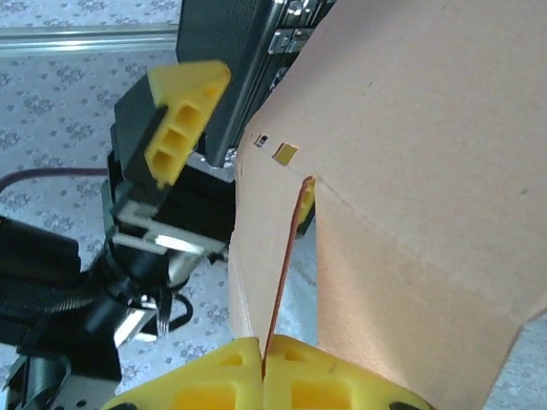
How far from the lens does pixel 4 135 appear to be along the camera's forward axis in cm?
72.9

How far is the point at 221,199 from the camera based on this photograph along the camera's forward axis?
26.2cm

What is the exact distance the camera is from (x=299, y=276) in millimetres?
497

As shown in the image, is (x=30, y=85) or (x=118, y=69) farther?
(x=118, y=69)

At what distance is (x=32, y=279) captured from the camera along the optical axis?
0.748 ft

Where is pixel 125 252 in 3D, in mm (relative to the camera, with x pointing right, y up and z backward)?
(-87, -28, -239)

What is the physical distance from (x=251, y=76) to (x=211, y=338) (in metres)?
0.568

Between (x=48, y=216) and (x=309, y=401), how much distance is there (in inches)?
30.78

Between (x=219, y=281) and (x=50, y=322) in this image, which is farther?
(x=219, y=281)

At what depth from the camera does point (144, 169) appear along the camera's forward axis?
19.0 centimetres

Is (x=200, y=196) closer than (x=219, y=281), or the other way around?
(x=200, y=196)

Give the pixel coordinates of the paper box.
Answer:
(425, 150)

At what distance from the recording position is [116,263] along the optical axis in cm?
24.4

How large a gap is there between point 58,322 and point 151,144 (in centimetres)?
15.1

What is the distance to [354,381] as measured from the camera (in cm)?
7.1

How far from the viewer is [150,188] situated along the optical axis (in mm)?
195

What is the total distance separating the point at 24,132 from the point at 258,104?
1.817 feet

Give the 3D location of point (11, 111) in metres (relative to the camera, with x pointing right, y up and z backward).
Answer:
(-0.489, 0.174, -0.739)
